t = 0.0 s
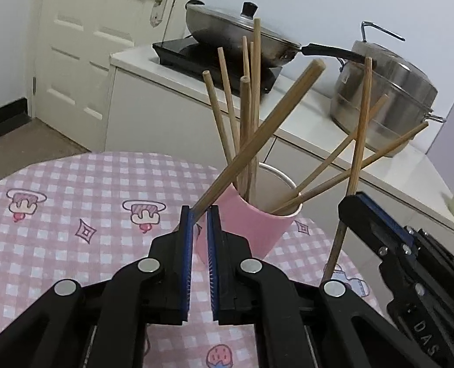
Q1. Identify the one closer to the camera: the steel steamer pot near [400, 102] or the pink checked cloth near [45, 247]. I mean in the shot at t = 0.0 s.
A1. Looks like the pink checked cloth.

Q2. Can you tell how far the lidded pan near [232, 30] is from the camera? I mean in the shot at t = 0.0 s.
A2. Close to 51.8 centimeters.

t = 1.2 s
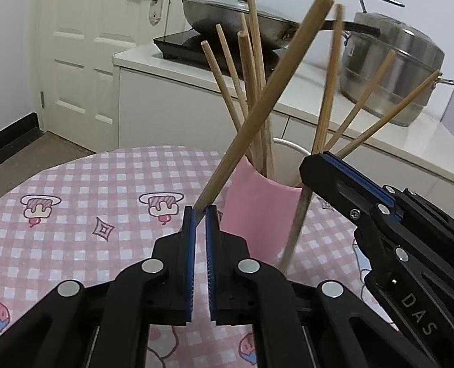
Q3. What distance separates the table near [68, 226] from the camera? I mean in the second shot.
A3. The table near [68, 226] sits about 25.5 centimeters away.

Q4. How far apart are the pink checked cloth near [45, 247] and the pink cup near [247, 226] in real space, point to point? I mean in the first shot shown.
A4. About 20.7 centimeters.

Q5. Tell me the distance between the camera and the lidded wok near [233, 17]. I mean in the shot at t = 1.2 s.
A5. I'd say 50.3 centimeters.

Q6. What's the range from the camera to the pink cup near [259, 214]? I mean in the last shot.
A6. 24.3 centimeters, roughly.

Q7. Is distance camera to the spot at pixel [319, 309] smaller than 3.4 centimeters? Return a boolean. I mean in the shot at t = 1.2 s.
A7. False

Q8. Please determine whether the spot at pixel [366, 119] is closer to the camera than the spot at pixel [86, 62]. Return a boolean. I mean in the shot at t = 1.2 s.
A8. True

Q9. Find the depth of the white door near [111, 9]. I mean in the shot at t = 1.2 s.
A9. Estimated at 89.6 centimeters.

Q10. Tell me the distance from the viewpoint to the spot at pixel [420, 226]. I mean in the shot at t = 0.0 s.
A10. Roughly 52.5 centimeters.

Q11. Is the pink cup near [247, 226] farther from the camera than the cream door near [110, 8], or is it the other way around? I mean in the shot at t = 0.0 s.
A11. The cream door sits farther back.

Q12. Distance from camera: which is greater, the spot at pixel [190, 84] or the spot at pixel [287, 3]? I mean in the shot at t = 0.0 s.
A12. It would be the spot at pixel [287, 3].

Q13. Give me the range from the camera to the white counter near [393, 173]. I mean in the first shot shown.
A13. It's about 55.6 centimeters away.

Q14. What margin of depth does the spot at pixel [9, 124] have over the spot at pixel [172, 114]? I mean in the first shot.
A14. The spot at pixel [9, 124] is 67.3 centimeters farther back.

